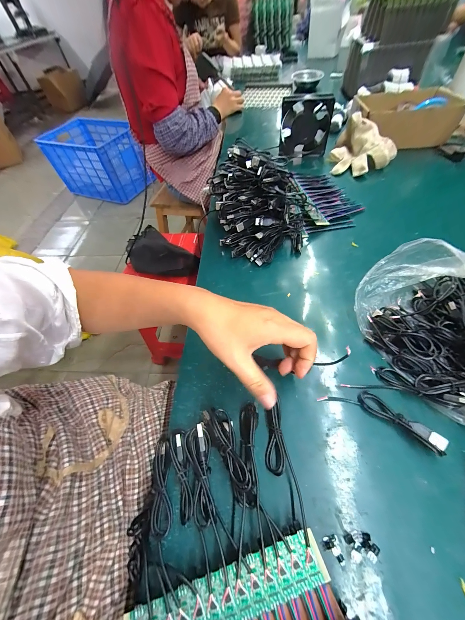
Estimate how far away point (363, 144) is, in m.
0.532
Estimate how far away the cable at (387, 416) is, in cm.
26.3
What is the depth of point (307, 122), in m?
0.568
